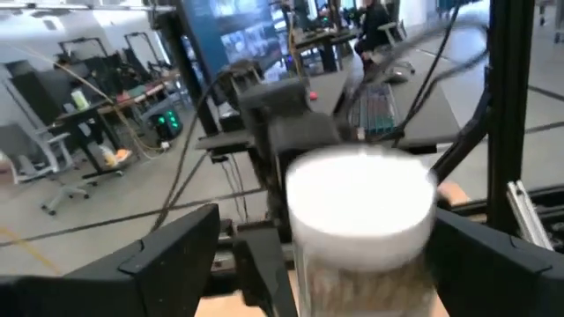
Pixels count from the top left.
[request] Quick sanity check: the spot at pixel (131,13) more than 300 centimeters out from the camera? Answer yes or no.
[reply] yes
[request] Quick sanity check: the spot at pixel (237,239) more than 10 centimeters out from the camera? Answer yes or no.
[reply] yes
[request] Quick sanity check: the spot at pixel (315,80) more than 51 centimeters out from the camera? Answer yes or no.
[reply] yes
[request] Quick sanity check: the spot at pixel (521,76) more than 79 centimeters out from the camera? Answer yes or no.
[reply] no
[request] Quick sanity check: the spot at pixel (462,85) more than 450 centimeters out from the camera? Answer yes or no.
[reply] no
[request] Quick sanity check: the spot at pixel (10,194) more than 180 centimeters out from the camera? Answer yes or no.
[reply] yes
